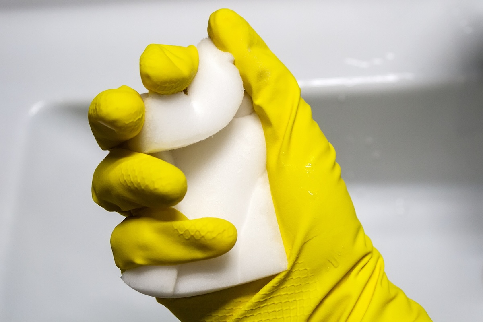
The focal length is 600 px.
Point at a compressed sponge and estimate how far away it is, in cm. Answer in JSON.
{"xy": [214, 178], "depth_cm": 26.3}
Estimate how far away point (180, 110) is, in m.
0.243
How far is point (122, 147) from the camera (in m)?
0.243
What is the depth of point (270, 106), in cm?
27.6
